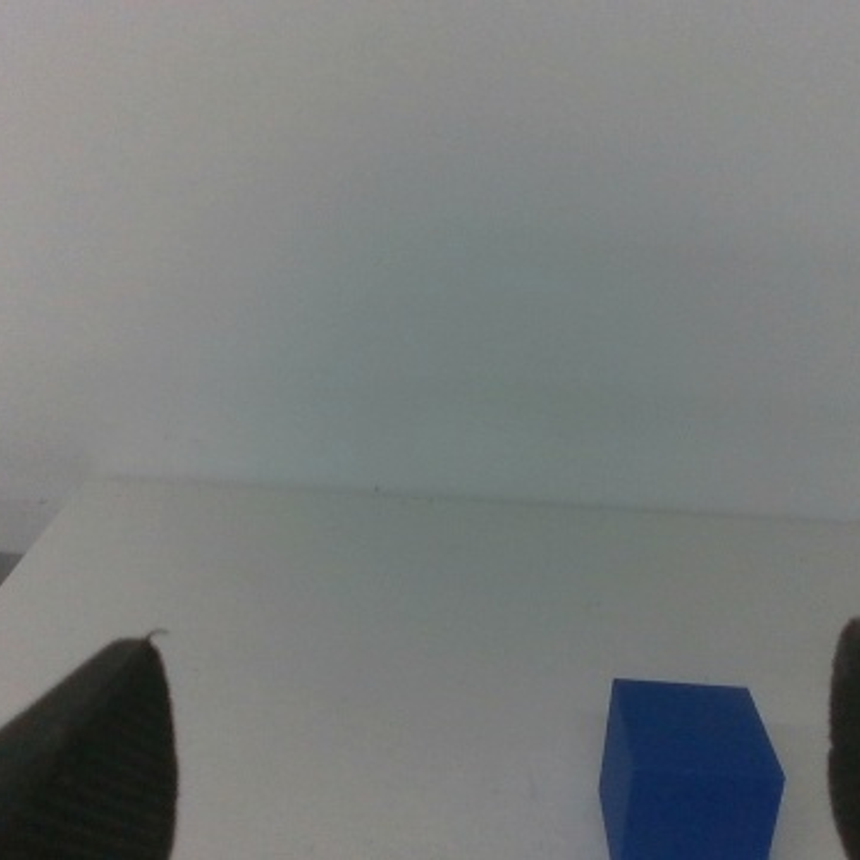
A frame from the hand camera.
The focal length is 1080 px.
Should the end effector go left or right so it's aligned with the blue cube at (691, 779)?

right

